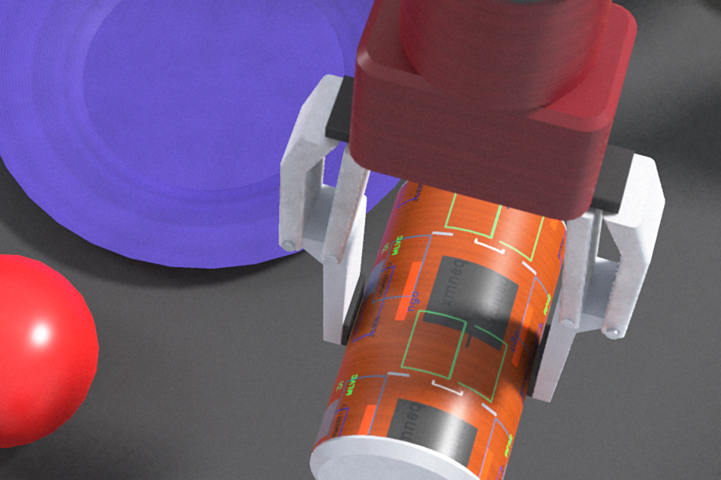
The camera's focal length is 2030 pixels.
Say which is more distant from the camera: the can seen at [441, 342] or pixel [106, 286]. Answer: pixel [106, 286]
Report the depth value at pixel [245, 7]. A rough figure will do. Answer: roughly 1001 millimetres
How much more distant from the viewpoint is pixel [127, 165] than pixel [614, 327]? A rough figure will do. Answer: roughly 302 millimetres
I want to know how far pixel [334, 45] is from the camera. A rough figure will do. Answer: roughly 991 millimetres
What distance separates pixel [79, 361] from the camera? A rough figure will do. Answer: roughly 862 millimetres
Tell me how far into the scene pixel [119, 194] sits, measured from the camera. A rough figure will do. Answer: roughly 948 millimetres
